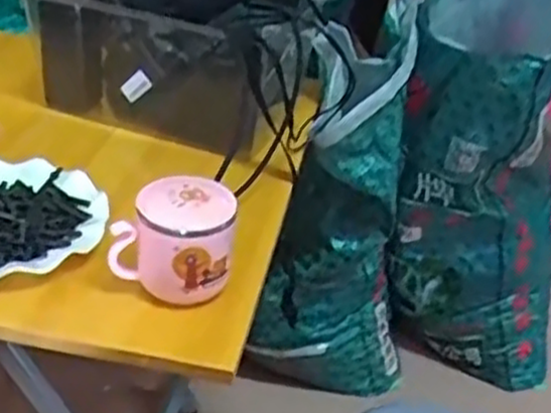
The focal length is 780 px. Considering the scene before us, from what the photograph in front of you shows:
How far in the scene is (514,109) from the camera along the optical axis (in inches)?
39.63

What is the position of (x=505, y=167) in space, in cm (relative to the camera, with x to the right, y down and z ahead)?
(33.4, -5.6, 113.7)

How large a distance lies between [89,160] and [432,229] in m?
0.558

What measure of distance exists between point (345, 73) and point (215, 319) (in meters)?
0.394

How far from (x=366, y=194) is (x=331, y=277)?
0.576 ft

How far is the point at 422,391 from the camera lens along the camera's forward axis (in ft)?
4.379

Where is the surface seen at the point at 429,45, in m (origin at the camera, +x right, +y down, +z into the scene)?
(0.201, -0.209, 1.018)

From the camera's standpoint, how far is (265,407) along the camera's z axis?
3.979 feet

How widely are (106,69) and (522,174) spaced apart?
635 millimetres

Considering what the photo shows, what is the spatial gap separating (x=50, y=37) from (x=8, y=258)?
1.083 ft

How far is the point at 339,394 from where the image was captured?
1.257 metres

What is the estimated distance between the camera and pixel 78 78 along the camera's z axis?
2.921ft

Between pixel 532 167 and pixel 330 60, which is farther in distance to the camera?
pixel 532 167

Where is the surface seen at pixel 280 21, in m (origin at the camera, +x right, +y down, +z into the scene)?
(0.005, -0.196, 0.829)

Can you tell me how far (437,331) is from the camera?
1308 millimetres

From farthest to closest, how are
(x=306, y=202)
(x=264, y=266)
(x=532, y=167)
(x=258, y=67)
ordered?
(x=532, y=167), (x=306, y=202), (x=258, y=67), (x=264, y=266)

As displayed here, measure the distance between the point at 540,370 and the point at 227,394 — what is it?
1.792 ft

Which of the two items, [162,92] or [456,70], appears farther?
[456,70]

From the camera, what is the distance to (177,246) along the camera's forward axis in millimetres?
606

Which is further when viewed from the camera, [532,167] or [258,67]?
[532,167]

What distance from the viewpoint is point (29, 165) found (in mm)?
767

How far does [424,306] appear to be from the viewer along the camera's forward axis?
4.212ft

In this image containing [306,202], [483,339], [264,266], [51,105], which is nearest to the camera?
[264,266]
